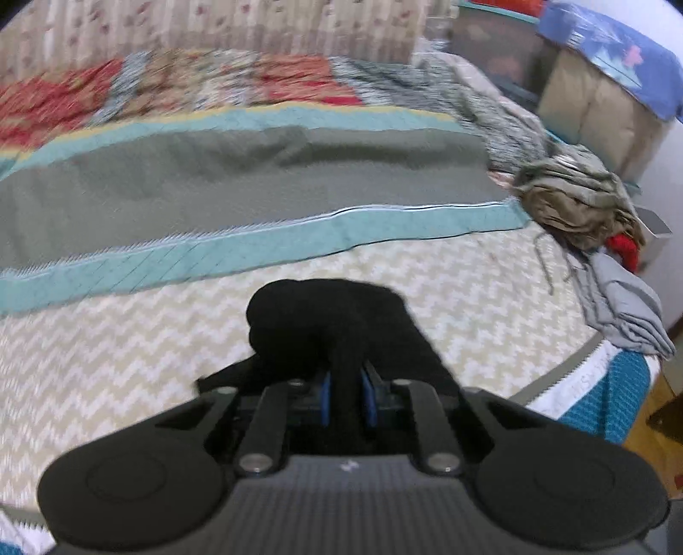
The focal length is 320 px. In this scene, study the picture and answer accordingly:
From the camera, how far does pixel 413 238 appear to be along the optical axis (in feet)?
1.66

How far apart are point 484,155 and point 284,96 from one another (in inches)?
21.79

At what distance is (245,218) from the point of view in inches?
19.27

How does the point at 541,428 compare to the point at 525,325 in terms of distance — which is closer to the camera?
the point at 541,428

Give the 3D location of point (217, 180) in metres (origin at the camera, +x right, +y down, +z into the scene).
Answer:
(-0.254, -0.217, 0.543)

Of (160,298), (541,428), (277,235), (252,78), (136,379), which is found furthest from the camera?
(252,78)

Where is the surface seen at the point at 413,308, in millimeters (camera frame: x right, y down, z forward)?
(81, 19, 404)

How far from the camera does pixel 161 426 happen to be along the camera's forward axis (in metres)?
0.07

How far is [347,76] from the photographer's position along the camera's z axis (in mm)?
907

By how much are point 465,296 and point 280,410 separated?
397 mm

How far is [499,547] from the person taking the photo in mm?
35

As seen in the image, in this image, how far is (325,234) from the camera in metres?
0.49

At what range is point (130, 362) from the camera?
29.2cm

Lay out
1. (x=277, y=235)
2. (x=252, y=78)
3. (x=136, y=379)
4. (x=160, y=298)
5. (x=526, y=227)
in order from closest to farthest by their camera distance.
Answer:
(x=136, y=379) < (x=160, y=298) < (x=277, y=235) < (x=526, y=227) < (x=252, y=78)

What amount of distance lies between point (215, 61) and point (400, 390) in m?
1.08

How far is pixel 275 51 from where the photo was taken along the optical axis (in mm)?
1025

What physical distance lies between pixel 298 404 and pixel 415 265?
0.40 m

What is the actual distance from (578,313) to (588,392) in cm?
16.8

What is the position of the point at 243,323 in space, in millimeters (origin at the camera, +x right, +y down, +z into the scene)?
(-127, 34, 363)

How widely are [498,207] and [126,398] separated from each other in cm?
74.7

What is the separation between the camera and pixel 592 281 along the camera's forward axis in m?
0.49

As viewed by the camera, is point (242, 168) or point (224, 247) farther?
point (242, 168)

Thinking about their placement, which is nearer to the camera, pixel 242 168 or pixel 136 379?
pixel 136 379
